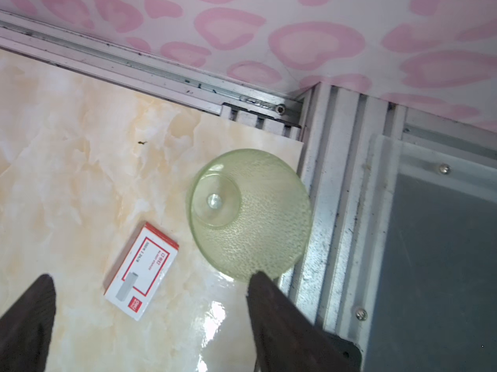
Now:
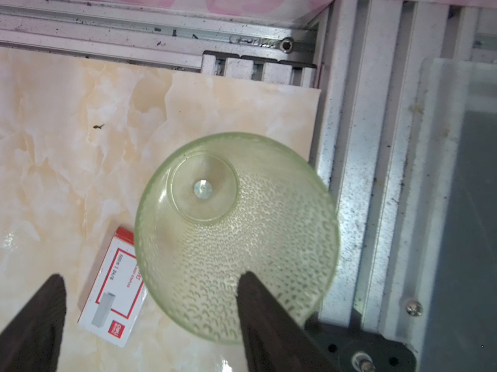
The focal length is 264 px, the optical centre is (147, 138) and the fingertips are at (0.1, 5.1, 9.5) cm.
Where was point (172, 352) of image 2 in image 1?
[174, 333]
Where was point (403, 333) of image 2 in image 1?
[353, 334]
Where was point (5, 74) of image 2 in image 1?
[78, 92]
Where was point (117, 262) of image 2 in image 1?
[144, 248]
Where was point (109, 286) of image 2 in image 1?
[134, 267]
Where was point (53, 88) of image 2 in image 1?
[112, 109]
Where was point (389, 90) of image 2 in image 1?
[349, 151]
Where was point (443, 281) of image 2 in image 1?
[382, 295]
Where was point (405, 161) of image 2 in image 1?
[358, 202]
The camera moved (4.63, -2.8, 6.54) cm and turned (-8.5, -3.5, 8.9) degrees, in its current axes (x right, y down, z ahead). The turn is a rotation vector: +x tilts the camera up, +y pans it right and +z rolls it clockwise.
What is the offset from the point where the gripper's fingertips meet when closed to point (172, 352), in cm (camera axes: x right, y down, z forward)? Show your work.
Same point in image 1: (174, 333)
Lens distortion: small
Corrected for the turn = (174, 333) rotated by (8.5, 3.5, -8.9) degrees = (212, 273)
Shift in y = 273 - 352 = -79 px
Pixels from centre = 273 - 138 = 135 px
Depth = (focal length * move down - pixels from centre * move ahead) / shift = (264 * (-2.8) - 135 * 6.54) / (-79) = (-739.2 - 882.9) / (-79) = -1622.1 / (-79) = 20.5 cm
Right of the camera ~ 1.9 cm
Down from the camera ~ 15.5 cm
Offset = (right, down, depth) - fingertips = (1.9, 15.5, 20.5) - (0.1, 5.1, 9.5) = (1.8, 10.4, 11.0) cm
Between the fingers? no
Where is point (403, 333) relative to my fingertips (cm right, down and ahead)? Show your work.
Same point in image 1: (353, 334)
Lens distortion: small
Corrected for the turn = (353, 334) rotated by (8.5, 3.5, -8.9) degrees = (385, 254)
Shift in y = 254 - 333 = -79 px
Pixels from centre = 254 - 138 = 116 px
Depth = (focal length * move down - pixels from centre * move ahead) / shift = (264 * (-2.8) - 116 * 6.54) / (-79) = (-739.2 - 758.64) / (-79) = -1497.84 / (-79) = 19.0 cm
Right of the camera ~ 18.5 cm
Down from the camera ~ 13.1 cm
Offset = (right, down, depth) - fingertips = (18.5, 13.1, 19.0) - (0.1, 5.1, 9.5) = (18.4, 8.0, 9.5) cm
Between the fingers? no
